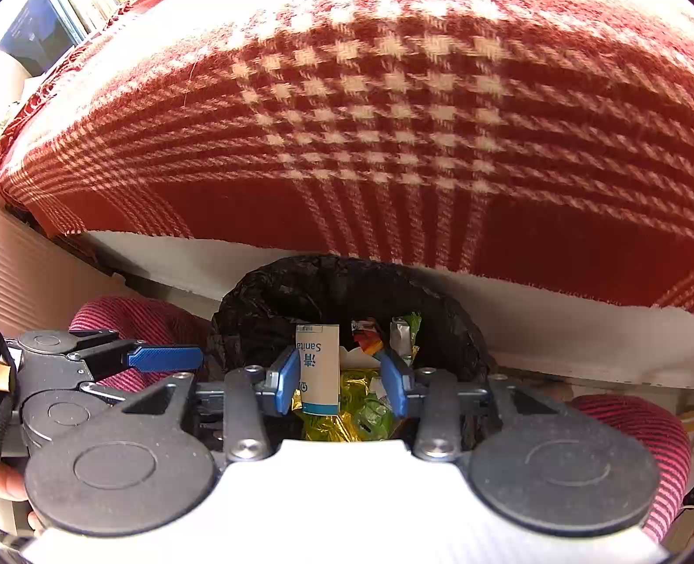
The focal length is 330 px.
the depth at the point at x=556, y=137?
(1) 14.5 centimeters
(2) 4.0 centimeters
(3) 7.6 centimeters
(3) 7.6 centimeters
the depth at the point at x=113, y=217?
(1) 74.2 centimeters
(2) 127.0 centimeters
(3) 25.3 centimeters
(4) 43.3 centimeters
(3) 25.3 centimeters
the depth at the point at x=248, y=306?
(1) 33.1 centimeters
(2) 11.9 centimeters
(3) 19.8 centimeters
(1) 33.1 centimeters
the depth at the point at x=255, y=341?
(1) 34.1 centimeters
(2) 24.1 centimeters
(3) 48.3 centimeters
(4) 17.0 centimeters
(1) 34.1 centimeters
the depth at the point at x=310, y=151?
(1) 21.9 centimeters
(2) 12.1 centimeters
(2) 12.1 centimeters
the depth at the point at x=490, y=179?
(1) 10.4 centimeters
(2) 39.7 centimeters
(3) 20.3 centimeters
(1) 10.4 centimeters
